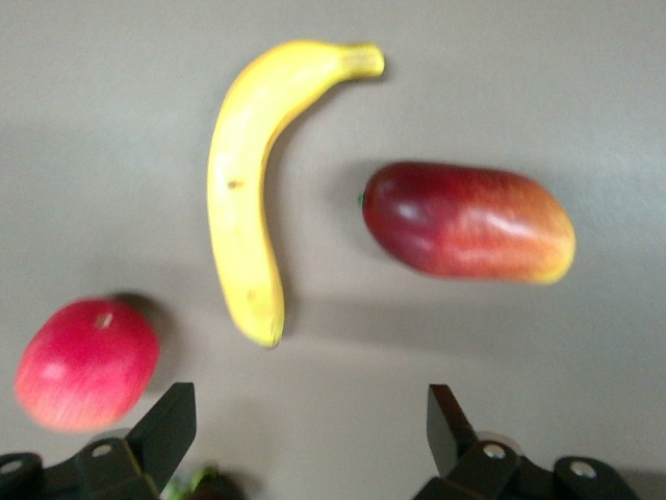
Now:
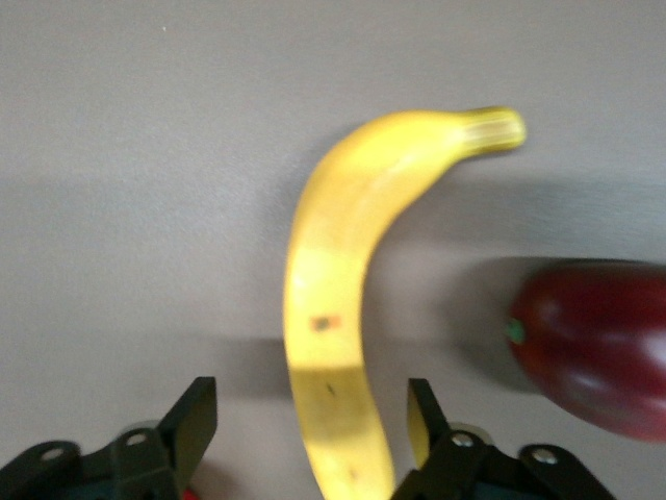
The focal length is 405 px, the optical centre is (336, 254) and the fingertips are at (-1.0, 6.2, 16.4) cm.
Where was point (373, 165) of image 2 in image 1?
[273, 76]
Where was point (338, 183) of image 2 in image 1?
[248, 87]
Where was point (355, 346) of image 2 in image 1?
[257, 204]
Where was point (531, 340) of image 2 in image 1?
[371, 206]
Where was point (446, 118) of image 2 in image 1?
[328, 47]
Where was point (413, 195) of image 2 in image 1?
[304, 104]
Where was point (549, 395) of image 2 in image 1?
[386, 249]
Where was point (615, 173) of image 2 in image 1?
[450, 101]
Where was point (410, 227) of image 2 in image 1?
[307, 135]
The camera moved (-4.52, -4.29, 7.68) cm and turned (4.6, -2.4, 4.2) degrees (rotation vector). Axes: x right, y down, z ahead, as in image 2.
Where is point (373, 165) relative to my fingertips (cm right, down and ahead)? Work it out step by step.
In image 1: (273, 76)
Lens distortion: small
Corrected for the turn = (273, 76) rotated by (-4.6, 2.4, -4.2) degrees = (281, 119)
Parallax in x = 281 - 373 = -92 px
Pixels from centre = 281 - 336 = -55 px
Depth = (focal length × move right - pixels from centre × move ahead) / parallax = (405 × (-4.52) - (-55) × 7.68) / (-92) = (-1830.6 - (-422.4)) / (-92) = -1408.2 / (-92) = 15.3 cm
Right of the camera = (x - centre x) × depth / focal length = (373 - 336) × 15.3 / 405 = 1.4 cm
Down from the camera = (y - centre y) × depth / focal length = (165 - 254) × 15.3 / 405 = -3.4 cm
Offset = (right, down, depth) - fingertips = (1.4, -3.4, 15.3) - (-1.0, 6.2, 16.4) = (2.4, -9.6, -1.1) cm
Between the fingers? no
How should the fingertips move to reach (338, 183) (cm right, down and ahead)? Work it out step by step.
In image 1: (248, 87)
Lens distortion: small
Corrected for the turn = (248, 87) rotated by (-4.6, 2.4, -4.2) degrees = (257, 131)
Parallax in x = 257 - 338 = -81 px
Pixels from centre = 257 - 336 = -79 px
Depth = (focal length × move right - pixels from centre × move ahead) / parallax = (405 × (-4.52) - (-79) × 7.68) / (-81) = (-1830.6 - (-606.72)) / (-81) = -1223.88 / (-81) = 15.1 cm
Right of the camera = (x - centre x) × depth / focal length = (338 - 336) × 15.1 / 405 = 0.1 cm
Down from the camera = (y - centre y) × depth / focal length = (183 - 254) × 15.1 / 405 = -2.6 cm
Offset = (right, down, depth) - fingertips = (0.1, -2.6, 15.1) - (-1.0, 6.2, 16.4) = (1.1, -8.8, -1.3) cm
Between the fingers? no
